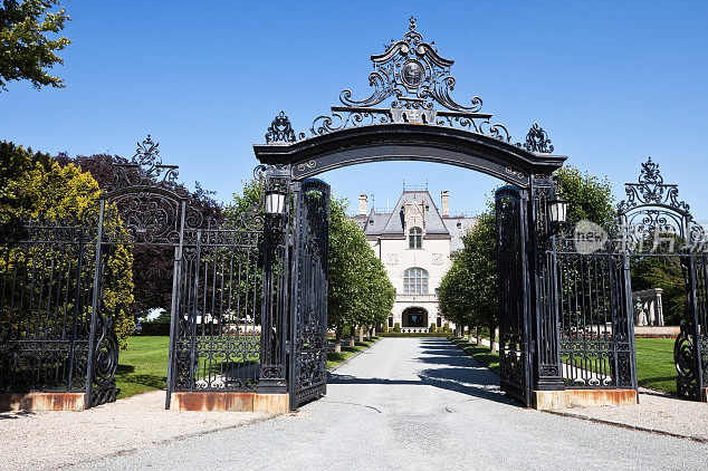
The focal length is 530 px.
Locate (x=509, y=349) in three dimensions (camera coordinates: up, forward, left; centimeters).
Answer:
(-218, 991, -298)

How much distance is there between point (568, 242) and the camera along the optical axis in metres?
9.51

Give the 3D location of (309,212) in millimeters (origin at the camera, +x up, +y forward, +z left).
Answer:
(427, 9785, 810)

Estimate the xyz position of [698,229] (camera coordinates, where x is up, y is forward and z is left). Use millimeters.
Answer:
(118, 9587, -6454)

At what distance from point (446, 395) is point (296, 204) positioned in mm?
5056

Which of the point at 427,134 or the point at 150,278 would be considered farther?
the point at 150,278

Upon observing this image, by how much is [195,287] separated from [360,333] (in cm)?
3068

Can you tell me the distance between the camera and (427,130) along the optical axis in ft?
30.5

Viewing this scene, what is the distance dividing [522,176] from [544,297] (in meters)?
2.21

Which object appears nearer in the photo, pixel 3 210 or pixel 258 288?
pixel 3 210

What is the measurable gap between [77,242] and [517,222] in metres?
7.71

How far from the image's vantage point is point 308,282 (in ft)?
31.2

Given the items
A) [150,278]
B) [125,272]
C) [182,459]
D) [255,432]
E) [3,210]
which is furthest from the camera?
[150,278]

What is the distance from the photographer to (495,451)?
5.92 metres

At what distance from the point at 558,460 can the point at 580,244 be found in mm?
4983

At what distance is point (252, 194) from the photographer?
17.6 meters

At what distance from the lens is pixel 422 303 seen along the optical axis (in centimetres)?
5868

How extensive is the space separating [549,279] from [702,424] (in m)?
3.03

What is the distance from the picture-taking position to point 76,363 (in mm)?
9076

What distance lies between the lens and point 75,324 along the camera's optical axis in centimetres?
879

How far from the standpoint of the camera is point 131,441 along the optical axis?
6436 mm

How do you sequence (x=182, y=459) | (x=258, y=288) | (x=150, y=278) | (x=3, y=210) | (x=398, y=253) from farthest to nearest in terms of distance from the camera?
1. (x=398, y=253)
2. (x=150, y=278)
3. (x=258, y=288)
4. (x=3, y=210)
5. (x=182, y=459)
